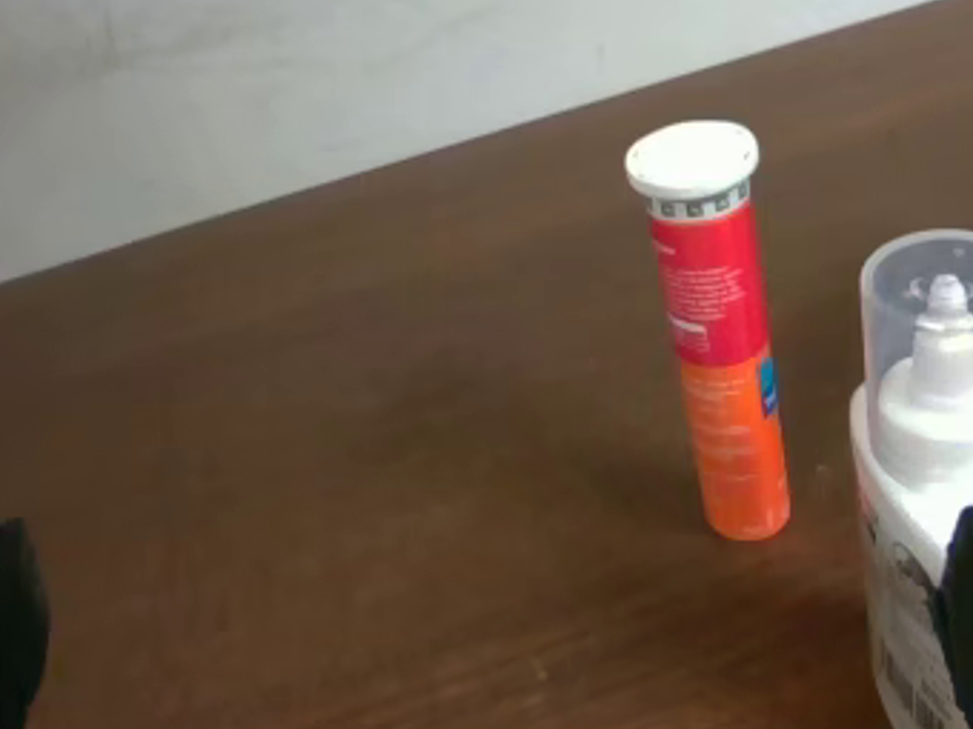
> If this shot were displayed mirrored, like a selfie preview, is the white bottle @ (x=940, y=421) on the left or right of the white cap @ (x=691, y=158)?
Left
> If you numbered the white cap @ (x=691, y=158) and the white bottle @ (x=940, y=421) from left to right, which would get number 1: the white cap @ (x=691, y=158) or the white bottle @ (x=940, y=421)?
The white cap
